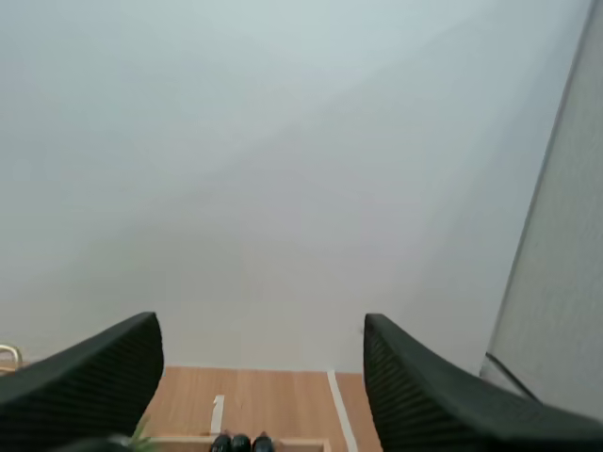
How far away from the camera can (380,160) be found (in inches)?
18.89

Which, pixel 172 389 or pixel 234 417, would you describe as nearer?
pixel 234 417

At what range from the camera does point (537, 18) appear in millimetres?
454

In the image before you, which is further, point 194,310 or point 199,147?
point 194,310

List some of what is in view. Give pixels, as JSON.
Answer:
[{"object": "grapes", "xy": [239, 441]}]

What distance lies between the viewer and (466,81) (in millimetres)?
465

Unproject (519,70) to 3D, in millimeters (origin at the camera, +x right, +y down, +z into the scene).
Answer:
(281, -208, 471)

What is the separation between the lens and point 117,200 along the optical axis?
1.487 feet

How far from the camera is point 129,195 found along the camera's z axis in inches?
17.85

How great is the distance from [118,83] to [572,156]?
1.873ft

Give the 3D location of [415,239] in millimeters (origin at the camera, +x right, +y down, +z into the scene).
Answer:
(160, 14, 524)

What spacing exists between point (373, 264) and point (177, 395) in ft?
1.052

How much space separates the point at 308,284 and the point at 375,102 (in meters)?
0.262

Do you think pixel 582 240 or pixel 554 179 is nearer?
pixel 582 240

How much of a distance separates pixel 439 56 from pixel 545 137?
7.76 inches

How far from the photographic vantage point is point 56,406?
69mm

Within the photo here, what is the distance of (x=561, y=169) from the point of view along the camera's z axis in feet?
1.607

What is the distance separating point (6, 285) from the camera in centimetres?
47.0
